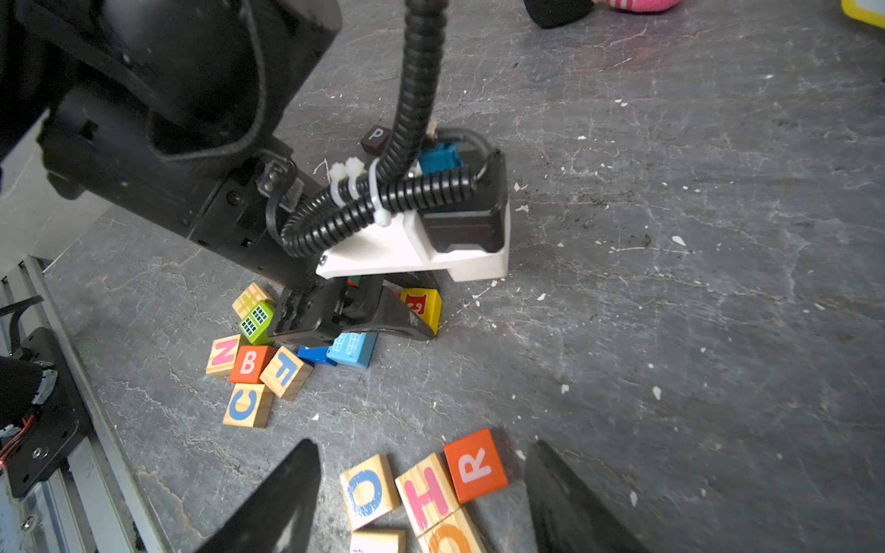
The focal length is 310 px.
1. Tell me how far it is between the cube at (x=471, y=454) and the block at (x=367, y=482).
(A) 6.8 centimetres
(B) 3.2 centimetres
A
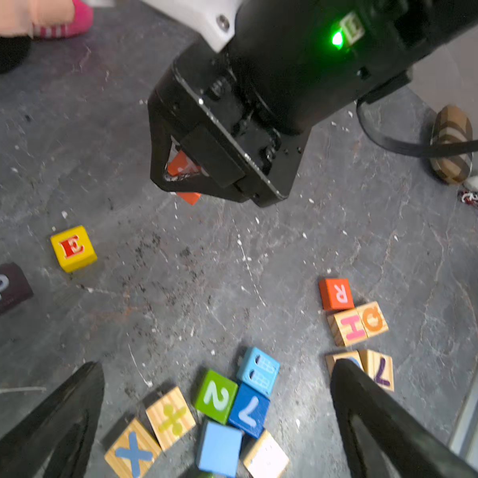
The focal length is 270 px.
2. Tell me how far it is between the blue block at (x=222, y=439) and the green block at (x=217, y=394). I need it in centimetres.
3.0 centimetres
